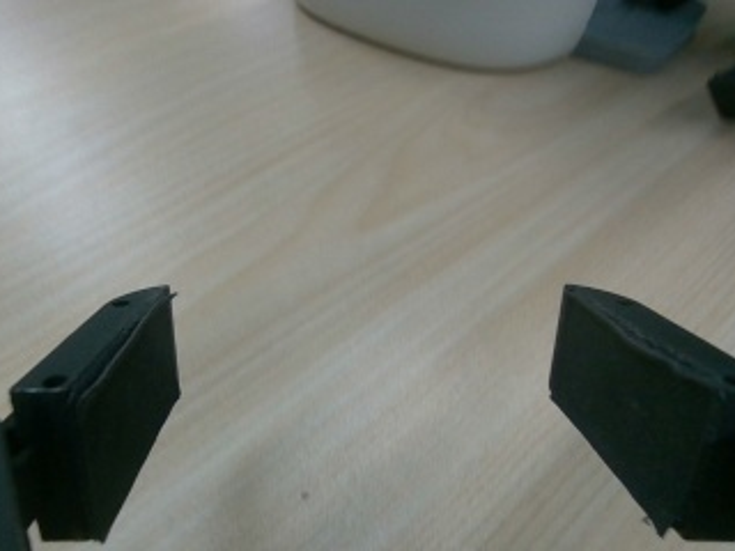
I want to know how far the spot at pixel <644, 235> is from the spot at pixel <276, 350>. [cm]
12.9
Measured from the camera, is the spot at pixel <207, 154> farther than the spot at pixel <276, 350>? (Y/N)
Y
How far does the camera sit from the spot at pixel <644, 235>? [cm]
17.7
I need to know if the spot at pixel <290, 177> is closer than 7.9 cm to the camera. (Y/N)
N
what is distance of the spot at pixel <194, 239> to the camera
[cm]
17.4
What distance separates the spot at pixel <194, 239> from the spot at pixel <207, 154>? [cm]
4.8
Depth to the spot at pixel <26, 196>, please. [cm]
18.7
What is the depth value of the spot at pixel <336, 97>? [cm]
22.9
